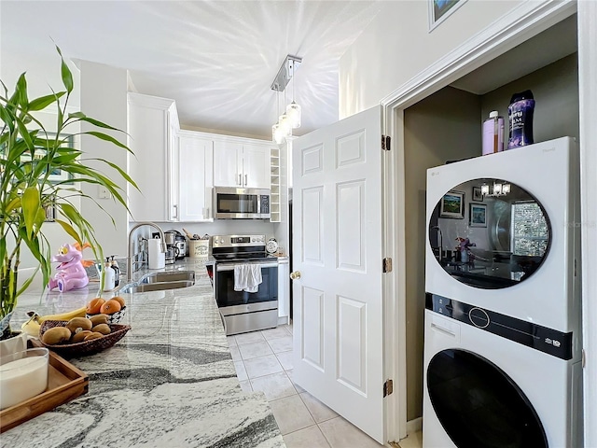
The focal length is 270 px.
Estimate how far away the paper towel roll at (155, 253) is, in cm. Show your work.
Edges: (156, 238), (157, 269)
Actual span ~ 29.8 cm
Apparent span = sqrt((157 - 156)**2 + (269 - 238)**2) = 31 px
Depth = focal length * actual span / apparent span = 270 * 29.8 / 31 = 259.5 cm
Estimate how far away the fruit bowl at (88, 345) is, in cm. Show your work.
Edges: (40, 329), (127, 333)
Actual span ~ 27.2 cm
Apparent span = sqrt((127 - 40)**2 + (333 - 329)**2) = 87 px
Depth = focal length * actual span / apparent span = 270 * 27.2 / 87 = 84.4 cm
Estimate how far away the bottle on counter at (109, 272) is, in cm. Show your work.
Edges: (108, 258), (107, 291)
Actual span ~ 21.8 cm
Apparent span = sqrt((108 - 107)**2 + (291 - 258)**2) = 33 px
Depth = focal length * actual span / apparent span = 270 * 21.8 / 33 = 178.4 cm
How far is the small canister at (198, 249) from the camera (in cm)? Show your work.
Edges: (188, 248), (209, 248)
Actual span ~ 24.9 cm
Apparent span = 209 - 188 = 21 px
Depth = focal length * actual span / apparent span = 270 * 24.9 / 21 = 320.1 cm
